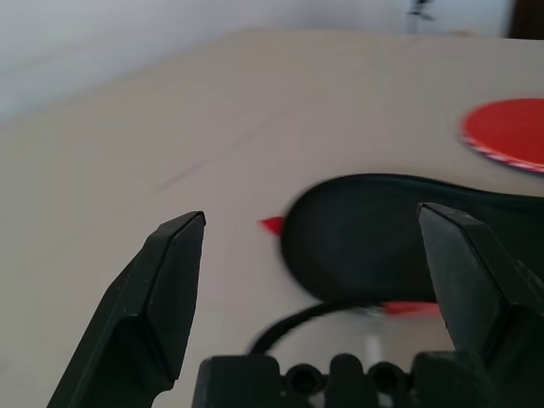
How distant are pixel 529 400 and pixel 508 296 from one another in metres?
0.02

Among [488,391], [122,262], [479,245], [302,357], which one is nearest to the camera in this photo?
[488,391]

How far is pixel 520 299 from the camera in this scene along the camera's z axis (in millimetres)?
70

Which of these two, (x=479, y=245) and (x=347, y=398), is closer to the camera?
(x=347, y=398)

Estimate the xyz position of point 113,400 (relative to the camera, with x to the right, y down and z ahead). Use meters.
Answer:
(-0.030, 0.037, 0.071)

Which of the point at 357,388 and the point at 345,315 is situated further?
the point at 345,315

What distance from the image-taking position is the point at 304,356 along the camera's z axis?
26.2 cm

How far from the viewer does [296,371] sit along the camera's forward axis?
0.06 meters

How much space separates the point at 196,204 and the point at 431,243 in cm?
35.5

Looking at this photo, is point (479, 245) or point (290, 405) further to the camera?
point (479, 245)

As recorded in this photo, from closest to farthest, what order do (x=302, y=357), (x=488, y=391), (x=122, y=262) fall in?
(x=488, y=391)
(x=302, y=357)
(x=122, y=262)

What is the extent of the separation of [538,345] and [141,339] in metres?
0.08

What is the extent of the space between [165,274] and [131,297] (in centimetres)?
1.1

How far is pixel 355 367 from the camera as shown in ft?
0.20

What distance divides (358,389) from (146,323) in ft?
0.15

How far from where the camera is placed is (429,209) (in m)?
0.11

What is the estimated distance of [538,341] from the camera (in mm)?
66

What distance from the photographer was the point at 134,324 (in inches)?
3.03

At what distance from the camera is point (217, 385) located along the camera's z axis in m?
0.06

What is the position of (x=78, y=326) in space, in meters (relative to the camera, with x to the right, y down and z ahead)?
(-0.159, 0.101, 0.311)

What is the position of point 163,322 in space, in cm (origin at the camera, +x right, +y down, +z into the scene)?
(-2.5, 2.7, 8.5)

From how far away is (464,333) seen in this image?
0.09 m
